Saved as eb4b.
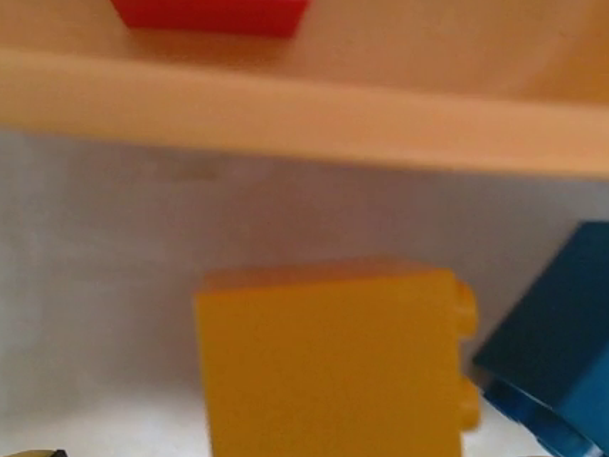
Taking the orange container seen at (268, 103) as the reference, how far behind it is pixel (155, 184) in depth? around 0.063 metres
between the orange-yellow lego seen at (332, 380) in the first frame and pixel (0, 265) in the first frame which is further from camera pixel (0, 265) in the first frame
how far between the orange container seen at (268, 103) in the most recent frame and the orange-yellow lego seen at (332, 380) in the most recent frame around 0.048 metres
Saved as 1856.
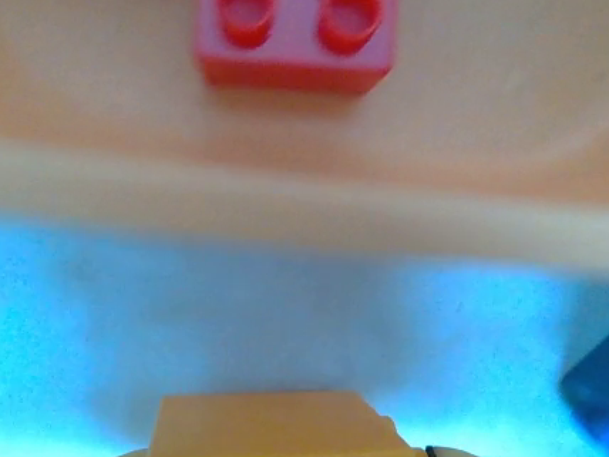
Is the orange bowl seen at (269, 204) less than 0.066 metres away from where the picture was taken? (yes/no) yes
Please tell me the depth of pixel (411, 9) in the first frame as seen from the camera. around 0.110 metres
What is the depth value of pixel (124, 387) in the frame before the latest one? around 0.107 metres
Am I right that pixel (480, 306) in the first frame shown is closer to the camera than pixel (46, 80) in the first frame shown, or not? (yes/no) no
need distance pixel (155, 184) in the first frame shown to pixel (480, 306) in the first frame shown around 0.070 metres
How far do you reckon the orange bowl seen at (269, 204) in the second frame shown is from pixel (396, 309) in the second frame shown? around 0.074 metres
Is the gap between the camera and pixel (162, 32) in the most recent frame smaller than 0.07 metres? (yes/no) no
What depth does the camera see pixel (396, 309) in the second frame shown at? around 0.115 metres
